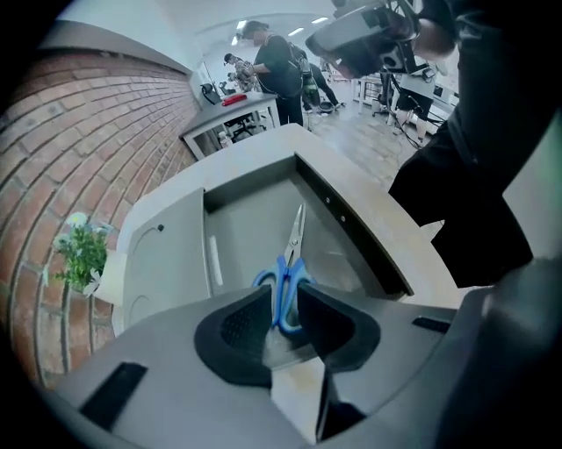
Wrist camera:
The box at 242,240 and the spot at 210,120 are 110 cm apart.
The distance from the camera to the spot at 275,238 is 18 cm.
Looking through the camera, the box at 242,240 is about 18 cm away.
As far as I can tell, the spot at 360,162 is 158 cm from the camera.
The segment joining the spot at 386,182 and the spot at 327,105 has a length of 290 cm.
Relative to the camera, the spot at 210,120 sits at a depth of 77 cm.
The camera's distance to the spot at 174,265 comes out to 12 cm.
